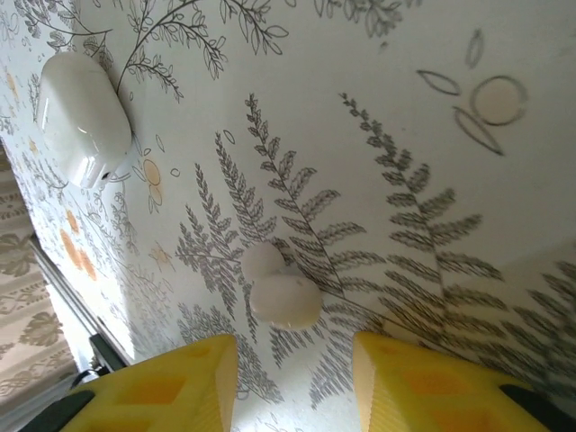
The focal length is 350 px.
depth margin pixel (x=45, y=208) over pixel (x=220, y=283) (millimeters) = 189
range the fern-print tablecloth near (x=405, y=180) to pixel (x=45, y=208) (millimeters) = 359
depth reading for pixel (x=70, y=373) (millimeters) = 600
